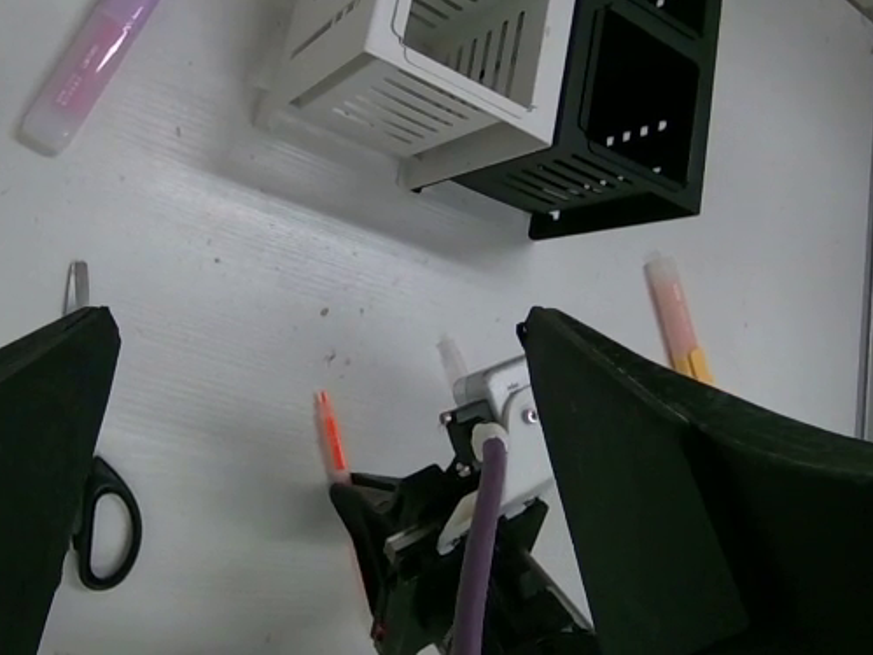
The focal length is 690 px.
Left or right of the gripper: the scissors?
left
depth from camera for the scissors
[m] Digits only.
0.331
